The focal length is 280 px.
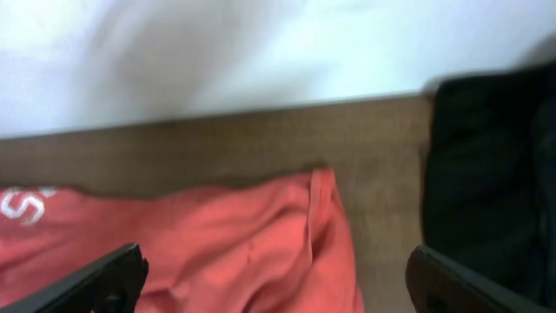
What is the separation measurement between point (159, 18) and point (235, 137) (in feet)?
0.446

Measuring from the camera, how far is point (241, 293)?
0.221 metres

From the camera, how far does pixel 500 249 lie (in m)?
0.202

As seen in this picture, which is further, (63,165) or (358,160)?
(63,165)

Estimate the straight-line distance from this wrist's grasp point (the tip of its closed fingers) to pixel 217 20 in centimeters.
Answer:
14.7

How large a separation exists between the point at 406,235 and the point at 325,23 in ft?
0.562

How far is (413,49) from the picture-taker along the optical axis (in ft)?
0.656

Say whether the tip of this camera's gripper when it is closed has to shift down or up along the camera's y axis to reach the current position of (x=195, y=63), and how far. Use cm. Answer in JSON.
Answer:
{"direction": "up", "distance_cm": 10.5}

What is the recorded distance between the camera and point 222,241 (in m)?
0.243

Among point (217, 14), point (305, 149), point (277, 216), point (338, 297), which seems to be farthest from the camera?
point (305, 149)

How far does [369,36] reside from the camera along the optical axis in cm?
18.8

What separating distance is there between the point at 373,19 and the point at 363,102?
10.3 cm

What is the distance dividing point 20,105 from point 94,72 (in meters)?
0.116

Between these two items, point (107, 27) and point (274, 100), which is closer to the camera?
point (107, 27)

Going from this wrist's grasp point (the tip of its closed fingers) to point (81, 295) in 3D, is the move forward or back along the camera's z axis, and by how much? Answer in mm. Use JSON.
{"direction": "back", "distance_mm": 30}

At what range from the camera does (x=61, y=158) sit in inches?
12.88

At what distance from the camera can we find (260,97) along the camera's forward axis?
10.39 inches

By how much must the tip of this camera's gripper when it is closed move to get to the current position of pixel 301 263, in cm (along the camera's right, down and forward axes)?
(2.1, 5.1, 13.0)

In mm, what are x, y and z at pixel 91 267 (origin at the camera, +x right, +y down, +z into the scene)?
(-48, 29, 73)

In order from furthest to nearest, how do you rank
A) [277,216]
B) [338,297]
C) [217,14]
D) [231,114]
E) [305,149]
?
[231,114] → [305,149] → [277,216] → [338,297] → [217,14]

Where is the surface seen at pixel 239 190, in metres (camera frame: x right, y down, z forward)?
(-0.033, 0.032, 0.258)

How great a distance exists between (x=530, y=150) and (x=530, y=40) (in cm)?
7.9

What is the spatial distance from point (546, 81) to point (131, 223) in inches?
14.70

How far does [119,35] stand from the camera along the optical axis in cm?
18.4

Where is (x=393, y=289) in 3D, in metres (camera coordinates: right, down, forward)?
(0.091, 0.103, 0.215)

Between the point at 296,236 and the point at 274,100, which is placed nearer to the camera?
the point at 296,236

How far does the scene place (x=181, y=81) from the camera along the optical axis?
9.28 inches
